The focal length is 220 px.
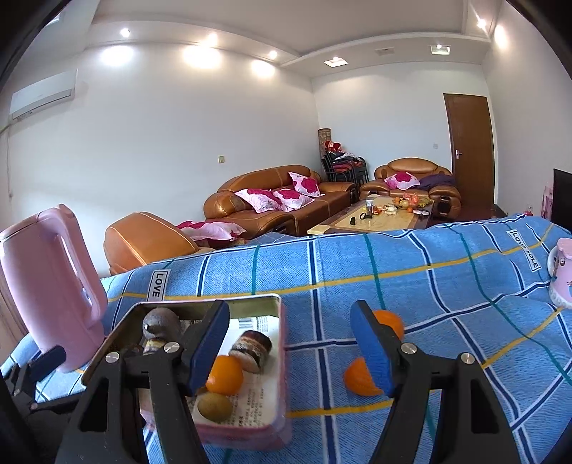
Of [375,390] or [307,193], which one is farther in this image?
[307,193]

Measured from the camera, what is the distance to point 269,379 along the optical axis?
17.5 cm

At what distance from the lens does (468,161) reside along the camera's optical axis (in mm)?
2634

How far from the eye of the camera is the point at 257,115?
2808 millimetres

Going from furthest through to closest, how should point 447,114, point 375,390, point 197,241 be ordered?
point 447,114 > point 197,241 > point 375,390

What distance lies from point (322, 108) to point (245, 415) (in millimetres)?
4851

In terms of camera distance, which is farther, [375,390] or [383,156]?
[383,156]

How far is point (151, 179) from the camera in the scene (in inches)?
72.88

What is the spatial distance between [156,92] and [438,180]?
3.841 m

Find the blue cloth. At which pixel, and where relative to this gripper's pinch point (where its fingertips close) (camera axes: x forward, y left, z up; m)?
(411, 271), offset (0.123, -0.159, 0.003)

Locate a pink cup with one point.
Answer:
(561, 275)

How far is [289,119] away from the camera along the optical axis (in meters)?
3.340

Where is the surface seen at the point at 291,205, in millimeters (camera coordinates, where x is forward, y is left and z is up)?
(2381, -33, 443)

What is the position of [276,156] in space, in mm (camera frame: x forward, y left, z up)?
(3199, 180, 1382)

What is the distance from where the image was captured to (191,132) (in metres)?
2.093

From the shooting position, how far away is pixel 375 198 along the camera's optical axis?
2125 mm

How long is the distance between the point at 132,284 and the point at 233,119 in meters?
2.866

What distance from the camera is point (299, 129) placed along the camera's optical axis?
11.708 ft

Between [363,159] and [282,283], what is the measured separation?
13.701ft
